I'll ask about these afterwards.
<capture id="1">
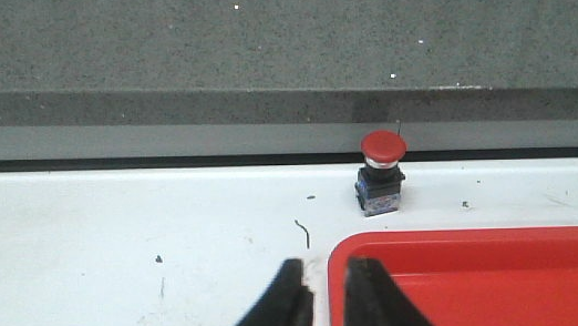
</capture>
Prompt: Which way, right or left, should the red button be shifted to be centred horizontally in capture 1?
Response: left

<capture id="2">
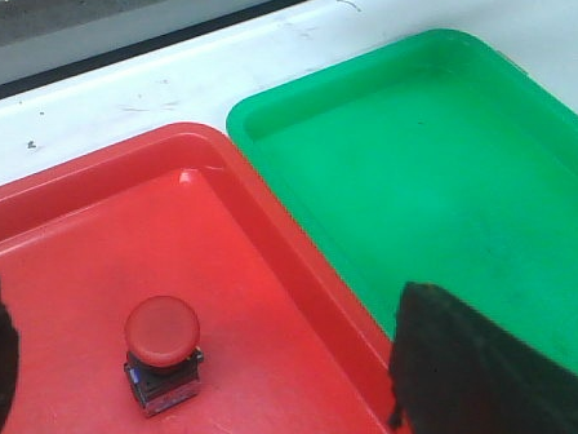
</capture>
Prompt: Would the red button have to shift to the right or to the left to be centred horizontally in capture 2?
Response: right

